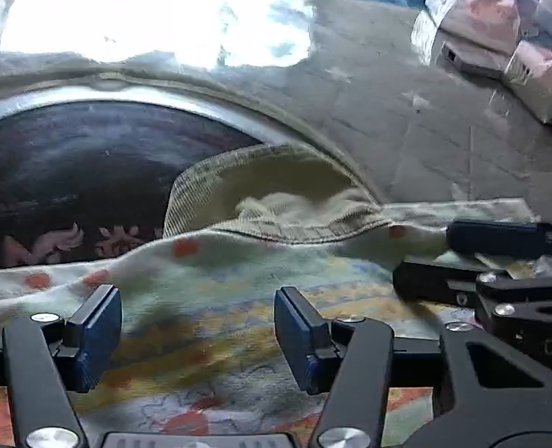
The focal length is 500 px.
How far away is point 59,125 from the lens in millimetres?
256

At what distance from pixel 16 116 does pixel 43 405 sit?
0.23 m

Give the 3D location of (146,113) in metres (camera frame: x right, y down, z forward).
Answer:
(-0.076, -0.065, 0.285)

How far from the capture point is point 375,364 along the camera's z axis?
3.59 inches

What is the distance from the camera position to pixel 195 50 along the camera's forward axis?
35.3 cm

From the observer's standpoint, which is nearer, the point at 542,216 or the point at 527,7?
the point at 542,216

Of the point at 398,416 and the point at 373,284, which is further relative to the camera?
the point at 373,284

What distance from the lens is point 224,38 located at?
1.257 feet

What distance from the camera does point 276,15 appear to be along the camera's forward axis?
448 millimetres

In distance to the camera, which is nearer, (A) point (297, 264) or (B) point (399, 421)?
(B) point (399, 421)

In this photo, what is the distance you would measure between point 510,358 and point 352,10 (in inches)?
20.33

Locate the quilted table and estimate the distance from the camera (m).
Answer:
(128,27), 0.354 m

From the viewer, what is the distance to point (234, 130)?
29.8cm

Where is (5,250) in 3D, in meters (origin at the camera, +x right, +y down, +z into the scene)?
(-0.114, 0.013, 0.191)

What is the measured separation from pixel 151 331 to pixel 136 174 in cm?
10.6

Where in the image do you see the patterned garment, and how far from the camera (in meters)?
[217, 330], 0.172 meters

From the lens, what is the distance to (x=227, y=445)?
6.0cm

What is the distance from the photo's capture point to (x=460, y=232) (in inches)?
9.67

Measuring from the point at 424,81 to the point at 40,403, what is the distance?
0.44 m
